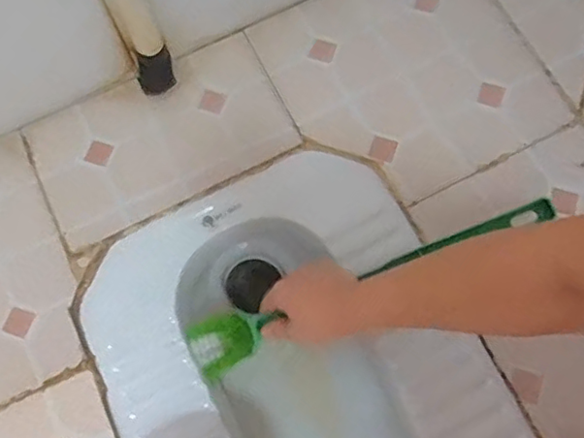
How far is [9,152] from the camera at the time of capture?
2.303 ft

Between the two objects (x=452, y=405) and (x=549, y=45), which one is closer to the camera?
(x=452, y=405)

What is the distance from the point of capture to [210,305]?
79.0 cm

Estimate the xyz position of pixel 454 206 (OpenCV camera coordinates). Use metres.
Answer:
(0.184, -0.014, 0.668)

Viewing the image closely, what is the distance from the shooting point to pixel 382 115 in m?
0.704

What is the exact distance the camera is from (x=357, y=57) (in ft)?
2.397

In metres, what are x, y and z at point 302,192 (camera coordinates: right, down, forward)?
(0.012, -0.031, 0.691)

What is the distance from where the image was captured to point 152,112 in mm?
717

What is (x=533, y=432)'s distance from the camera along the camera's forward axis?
0.595 meters

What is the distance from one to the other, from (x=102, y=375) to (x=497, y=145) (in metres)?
0.514

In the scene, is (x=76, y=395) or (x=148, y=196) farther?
(x=148, y=196)

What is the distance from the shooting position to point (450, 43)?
0.728 m

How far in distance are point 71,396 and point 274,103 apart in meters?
0.401

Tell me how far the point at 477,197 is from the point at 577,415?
24.7cm

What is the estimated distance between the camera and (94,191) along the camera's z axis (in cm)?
68.8

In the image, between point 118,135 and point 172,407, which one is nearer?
point 172,407

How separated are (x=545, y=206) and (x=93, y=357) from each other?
0.485 metres

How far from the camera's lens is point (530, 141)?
689mm

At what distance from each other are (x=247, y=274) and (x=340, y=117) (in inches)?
11.07

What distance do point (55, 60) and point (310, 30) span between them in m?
0.316

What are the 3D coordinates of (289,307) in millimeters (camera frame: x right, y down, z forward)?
(-2, 87, 580)
